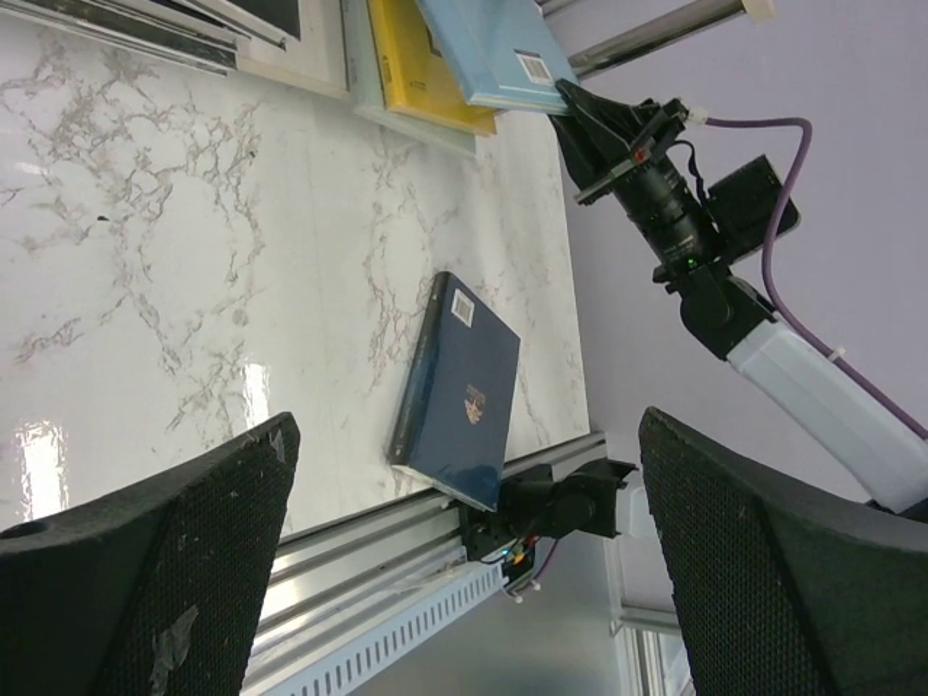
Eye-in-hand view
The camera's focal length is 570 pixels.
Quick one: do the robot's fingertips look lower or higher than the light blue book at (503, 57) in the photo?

lower

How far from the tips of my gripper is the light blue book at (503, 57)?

37.2cm

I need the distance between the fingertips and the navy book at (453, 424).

42.6cm

